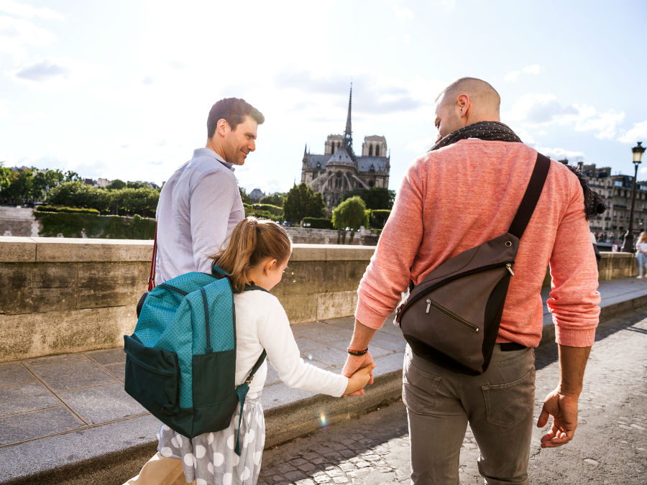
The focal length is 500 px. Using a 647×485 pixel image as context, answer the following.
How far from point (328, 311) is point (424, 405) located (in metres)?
5.36

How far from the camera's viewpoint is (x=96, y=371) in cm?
400

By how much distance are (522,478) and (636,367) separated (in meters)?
5.46

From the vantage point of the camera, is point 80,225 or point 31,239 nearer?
point 31,239

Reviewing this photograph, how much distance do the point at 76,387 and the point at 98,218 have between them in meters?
43.2

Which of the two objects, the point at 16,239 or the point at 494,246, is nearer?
the point at 494,246

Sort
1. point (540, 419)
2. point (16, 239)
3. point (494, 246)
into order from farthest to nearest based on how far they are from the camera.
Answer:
point (16, 239), point (540, 419), point (494, 246)

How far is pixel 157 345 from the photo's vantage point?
1.62 meters

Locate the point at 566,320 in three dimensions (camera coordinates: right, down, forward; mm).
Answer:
(780, 251, 1606)

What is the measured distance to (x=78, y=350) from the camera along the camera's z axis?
14.9 ft

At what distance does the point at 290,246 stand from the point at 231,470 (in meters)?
0.81

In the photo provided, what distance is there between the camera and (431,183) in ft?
5.09

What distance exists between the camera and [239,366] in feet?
5.71

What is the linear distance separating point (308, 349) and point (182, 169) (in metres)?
3.05

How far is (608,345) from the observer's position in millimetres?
7367

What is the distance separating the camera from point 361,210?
75.4 m

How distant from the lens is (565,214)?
1.60 m

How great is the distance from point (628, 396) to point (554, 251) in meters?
4.18

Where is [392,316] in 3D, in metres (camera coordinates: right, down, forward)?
(1.08, 1.15, 7.79)

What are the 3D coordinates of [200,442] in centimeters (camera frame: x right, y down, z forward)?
(-44, 71, 178)

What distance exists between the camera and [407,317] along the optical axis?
154cm

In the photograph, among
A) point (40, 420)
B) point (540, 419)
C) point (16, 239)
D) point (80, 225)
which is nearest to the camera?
point (540, 419)

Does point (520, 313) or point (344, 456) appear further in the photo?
point (344, 456)
